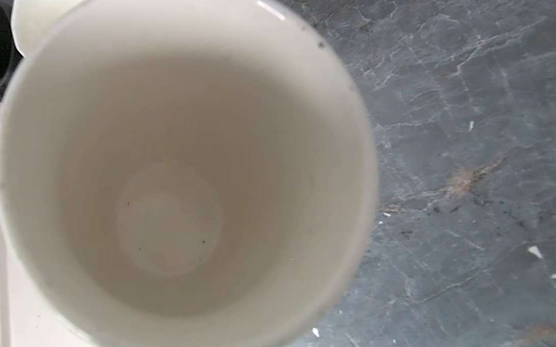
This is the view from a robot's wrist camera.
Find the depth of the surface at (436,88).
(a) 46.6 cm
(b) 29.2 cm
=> b
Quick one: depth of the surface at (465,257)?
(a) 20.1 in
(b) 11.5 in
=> b
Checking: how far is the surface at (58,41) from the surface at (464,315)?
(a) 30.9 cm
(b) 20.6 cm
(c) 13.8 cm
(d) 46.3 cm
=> a
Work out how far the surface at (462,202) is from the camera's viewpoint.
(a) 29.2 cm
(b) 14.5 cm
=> a
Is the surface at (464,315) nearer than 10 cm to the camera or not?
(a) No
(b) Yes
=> a
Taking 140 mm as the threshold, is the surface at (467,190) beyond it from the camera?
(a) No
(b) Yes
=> b
